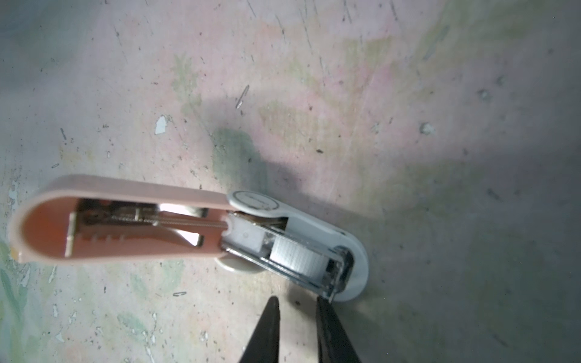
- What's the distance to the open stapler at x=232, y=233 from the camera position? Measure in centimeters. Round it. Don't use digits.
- nine centimetres
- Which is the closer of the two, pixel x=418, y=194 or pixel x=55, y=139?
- pixel x=418, y=194
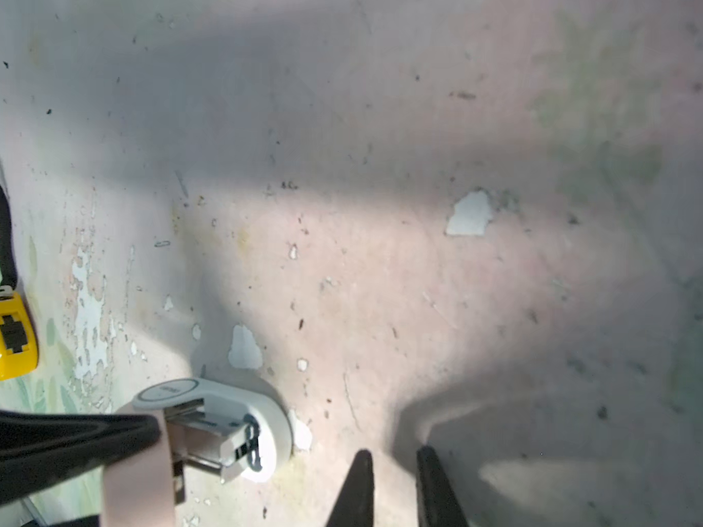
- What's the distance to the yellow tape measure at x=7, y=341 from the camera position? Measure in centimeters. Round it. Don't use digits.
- twenty-nine centimetres
